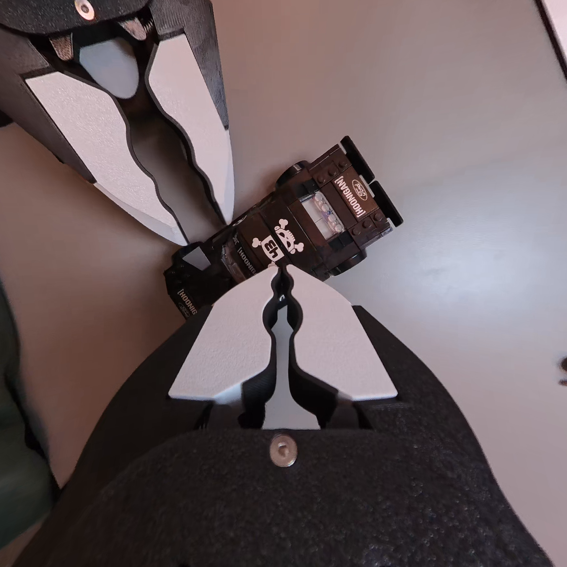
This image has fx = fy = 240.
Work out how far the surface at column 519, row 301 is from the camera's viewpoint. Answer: From the viewpoint of this photo, the surface at column 519, row 301 is 0.173 metres away.
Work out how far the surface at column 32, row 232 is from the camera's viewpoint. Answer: From the viewpoint of this photo, the surface at column 32, row 232 is 0.206 metres away.
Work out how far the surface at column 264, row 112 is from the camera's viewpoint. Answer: From the viewpoint of this photo, the surface at column 264, row 112 is 0.175 metres away.
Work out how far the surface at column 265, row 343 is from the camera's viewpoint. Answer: From the viewpoint of this photo, the surface at column 265, row 343 is 0.080 metres away.
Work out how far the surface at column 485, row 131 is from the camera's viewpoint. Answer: From the viewpoint of this photo, the surface at column 485, row 131 is 0.162 metres away.
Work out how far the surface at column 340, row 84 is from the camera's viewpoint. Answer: From the viewpoint of this photo, the surface at column 340, row 84 is 0.168 metres away.
